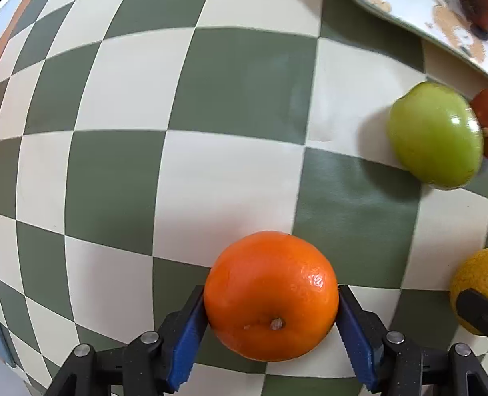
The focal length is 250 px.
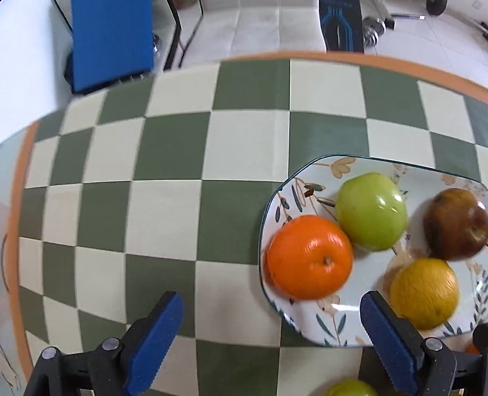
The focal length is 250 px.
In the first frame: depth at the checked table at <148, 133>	13.3 cm
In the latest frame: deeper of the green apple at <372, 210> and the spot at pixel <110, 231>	the spot at pixel <110, 231>
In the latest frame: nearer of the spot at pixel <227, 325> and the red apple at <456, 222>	the red apple at <456, 222>
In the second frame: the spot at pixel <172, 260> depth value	21.3 cm
